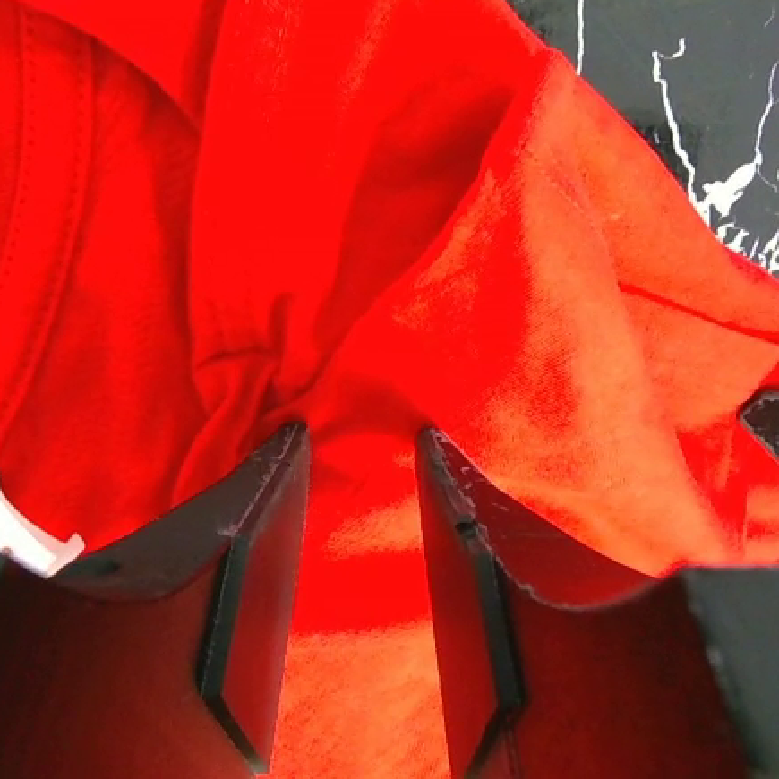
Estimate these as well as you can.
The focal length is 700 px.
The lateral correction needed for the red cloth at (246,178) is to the left.
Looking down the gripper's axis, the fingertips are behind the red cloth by 0.9 inches.
